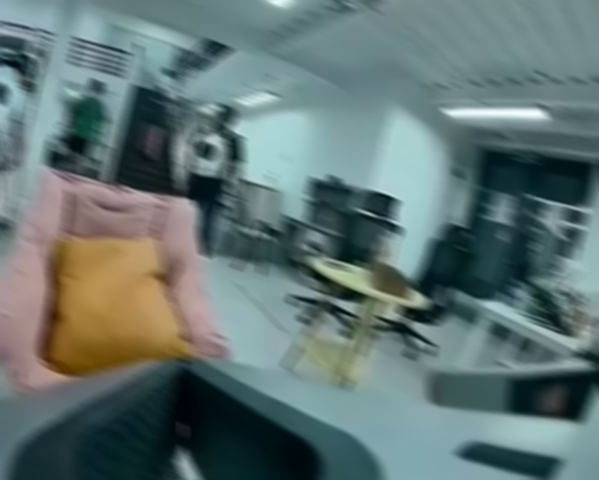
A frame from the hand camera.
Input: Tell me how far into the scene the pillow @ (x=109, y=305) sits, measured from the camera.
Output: 0.70 metres
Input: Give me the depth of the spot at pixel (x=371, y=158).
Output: 3.95 metres
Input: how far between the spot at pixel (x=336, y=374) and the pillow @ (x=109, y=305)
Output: 1.12 metres
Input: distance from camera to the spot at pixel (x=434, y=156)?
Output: 4.54 metres
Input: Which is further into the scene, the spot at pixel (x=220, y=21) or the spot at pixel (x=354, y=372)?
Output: The spot at pixel (x=220, y=21)
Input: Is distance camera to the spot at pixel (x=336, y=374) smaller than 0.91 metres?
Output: No
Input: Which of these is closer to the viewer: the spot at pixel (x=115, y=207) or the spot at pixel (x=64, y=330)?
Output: The spot at pixel (x=64, y=330)
